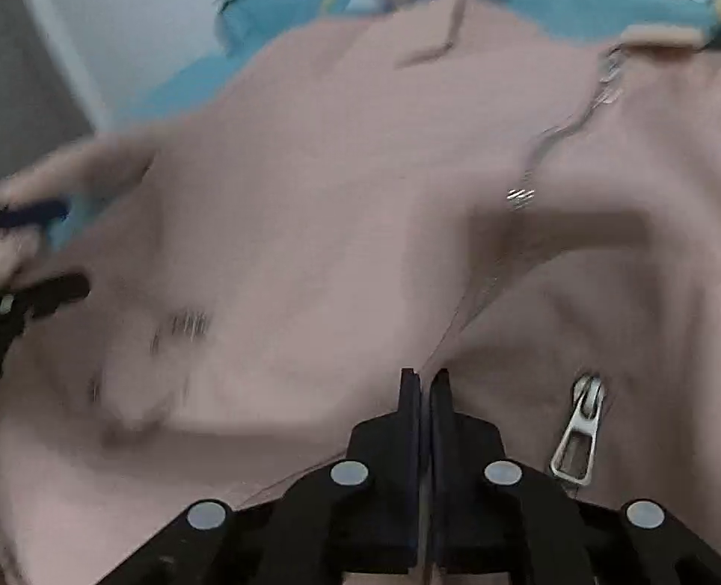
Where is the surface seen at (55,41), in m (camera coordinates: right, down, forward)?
(-0.969, -0.740, 1.030)

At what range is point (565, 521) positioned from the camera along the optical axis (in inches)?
2.53

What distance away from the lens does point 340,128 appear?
0.256 metres

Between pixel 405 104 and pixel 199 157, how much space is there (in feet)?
0.452

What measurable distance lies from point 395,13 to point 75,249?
0.975 ft

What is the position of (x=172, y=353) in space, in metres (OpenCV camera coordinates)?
(-0.093, 0.030, 0.213)

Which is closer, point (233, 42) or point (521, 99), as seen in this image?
point (521, 99)

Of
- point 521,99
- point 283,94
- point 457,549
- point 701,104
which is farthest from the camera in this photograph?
point 283,94

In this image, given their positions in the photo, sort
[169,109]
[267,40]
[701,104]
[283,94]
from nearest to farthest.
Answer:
[701,104], [283,94], [169,109], [267,40]

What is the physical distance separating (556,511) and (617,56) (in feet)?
0.888

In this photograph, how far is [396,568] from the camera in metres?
0.070

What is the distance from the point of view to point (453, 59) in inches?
10.57

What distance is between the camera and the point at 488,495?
0.075 m

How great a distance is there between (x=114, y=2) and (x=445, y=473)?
1095mm

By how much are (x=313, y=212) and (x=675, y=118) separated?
190 millimetres

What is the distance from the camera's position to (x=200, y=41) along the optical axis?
27.41 inches

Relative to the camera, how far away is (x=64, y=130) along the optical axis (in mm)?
1198

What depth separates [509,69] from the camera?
0.248m

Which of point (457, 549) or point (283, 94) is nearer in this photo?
point (457, 549)

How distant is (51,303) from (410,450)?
19.5cm

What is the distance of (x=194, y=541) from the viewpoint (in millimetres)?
66

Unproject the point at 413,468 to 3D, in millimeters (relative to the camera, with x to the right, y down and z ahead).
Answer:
(10, 35, 86)

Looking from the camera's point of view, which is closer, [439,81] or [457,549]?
[457,549]
